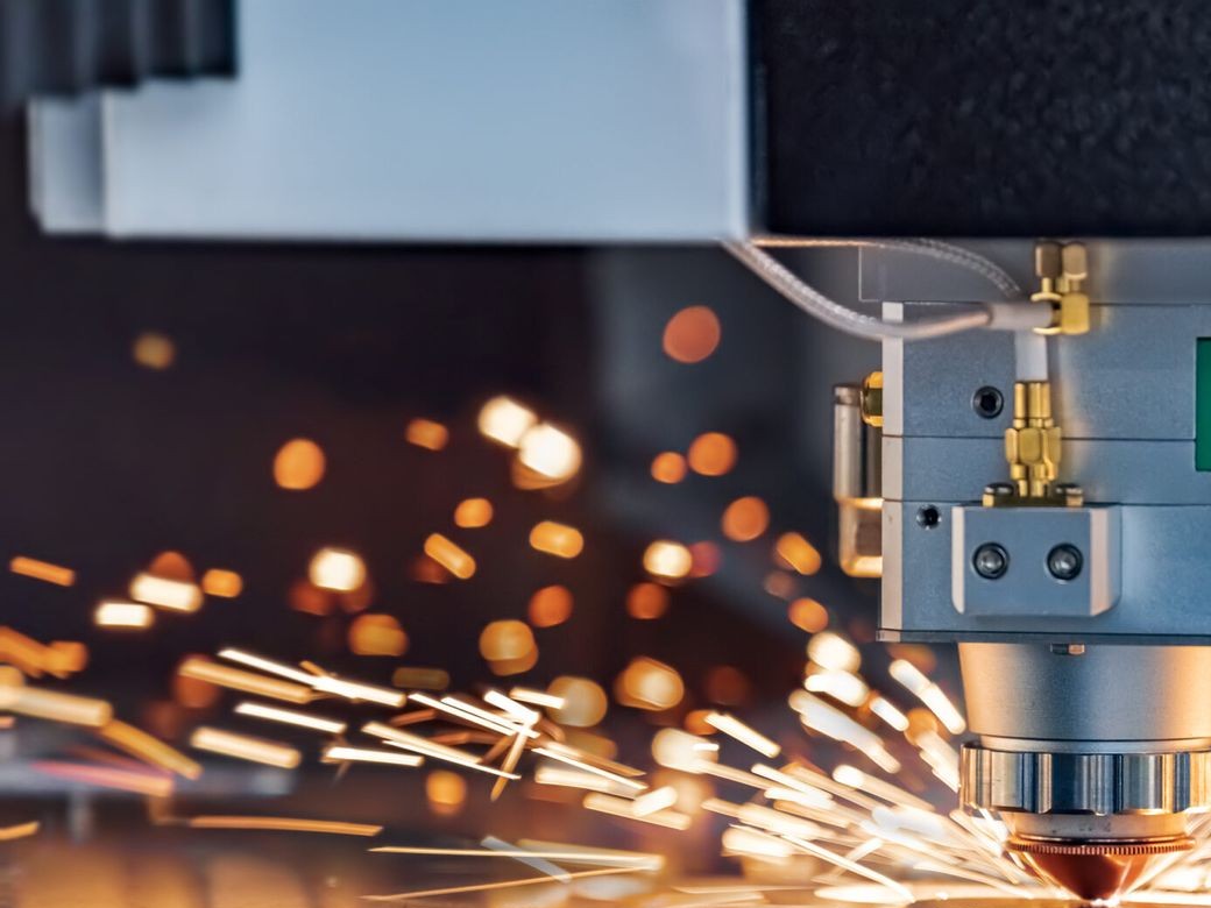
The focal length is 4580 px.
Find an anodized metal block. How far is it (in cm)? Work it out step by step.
Position in the image: (1035, 561)
Endpoints: (953, 561), (1117, 561)
Span in pixels = 1117 - 953 = 164 px
Actual span ~ 3.0 cm
Depth = focal length * actual span / span in pixels = 4580 * 3.0 / 164 = 83.8 cm
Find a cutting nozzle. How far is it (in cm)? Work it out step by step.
Position in the image: (1096, 860)
Endpoints: (1011, 852), (1192, 843)
Span in pixels = sqrt((1192 - 1011)**2 + (852 - 843)**2) = 181 px
Actual span ~ 3.5 cm
Depth = focal length * actual span / span in pixels = 4580 * 3.5 / 181 = 88.6 cm
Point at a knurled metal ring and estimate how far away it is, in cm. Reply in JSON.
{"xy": [1098, 780], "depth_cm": 85.9}
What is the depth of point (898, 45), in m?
0.778
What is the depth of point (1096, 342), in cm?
83.4
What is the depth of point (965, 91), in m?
0.775
